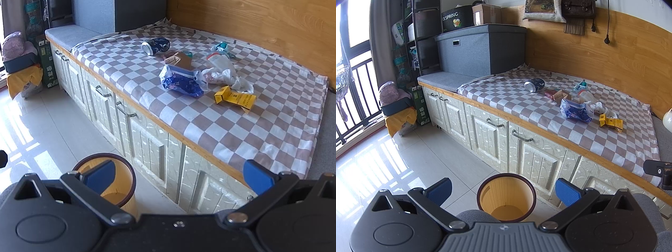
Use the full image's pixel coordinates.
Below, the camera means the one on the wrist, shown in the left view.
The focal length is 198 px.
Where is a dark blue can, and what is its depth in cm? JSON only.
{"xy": [156, 46], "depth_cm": 71.8}
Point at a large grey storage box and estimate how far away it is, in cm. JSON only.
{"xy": [119, 0], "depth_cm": 82.8}
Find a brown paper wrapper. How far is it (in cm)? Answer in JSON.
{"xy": [180, 59], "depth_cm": 57.7}
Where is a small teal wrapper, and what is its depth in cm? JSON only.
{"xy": [220, 46], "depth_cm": 72.4}
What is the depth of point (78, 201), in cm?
6.3
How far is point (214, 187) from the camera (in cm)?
52.4
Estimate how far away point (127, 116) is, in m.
0.71
